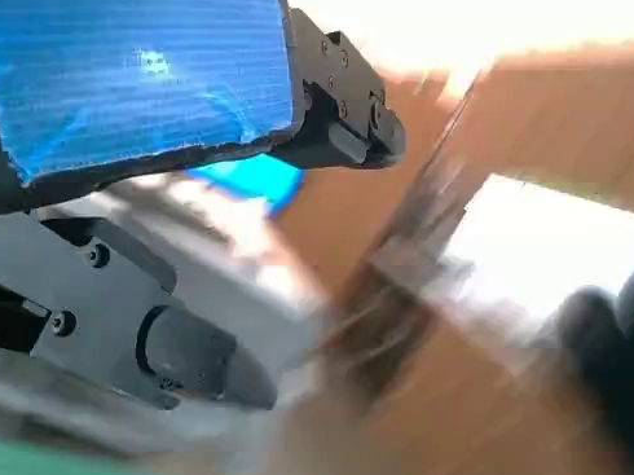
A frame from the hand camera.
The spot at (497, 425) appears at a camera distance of 220.4 centimetres.
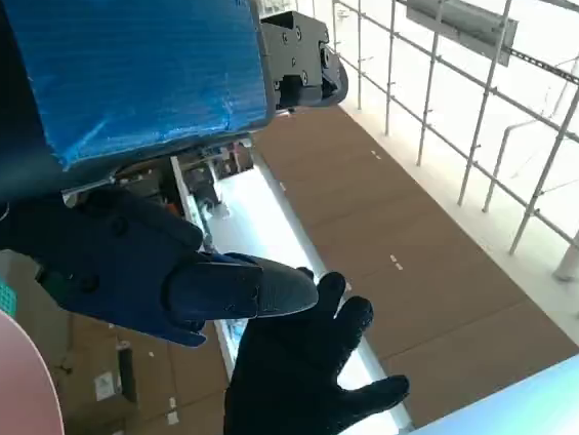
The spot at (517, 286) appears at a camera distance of 206.0 centimetres.
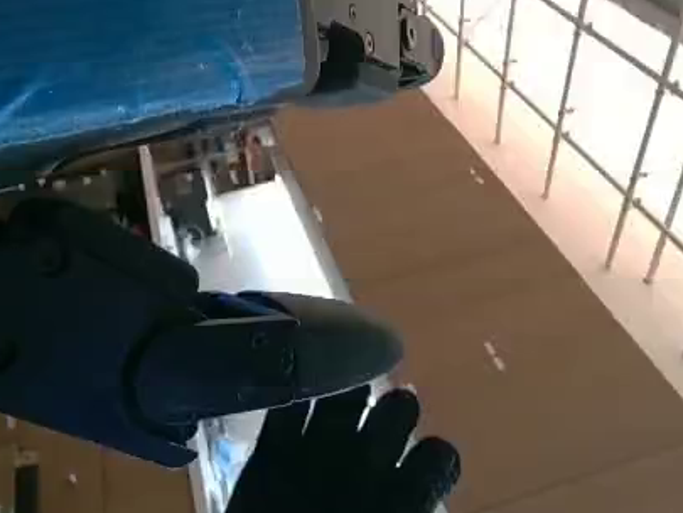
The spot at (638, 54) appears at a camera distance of 276.3 centimetres.
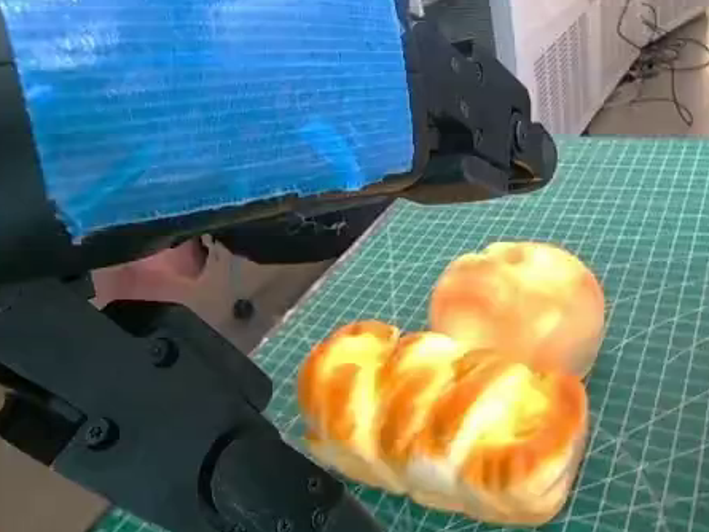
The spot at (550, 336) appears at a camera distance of 23.0 centimetres.
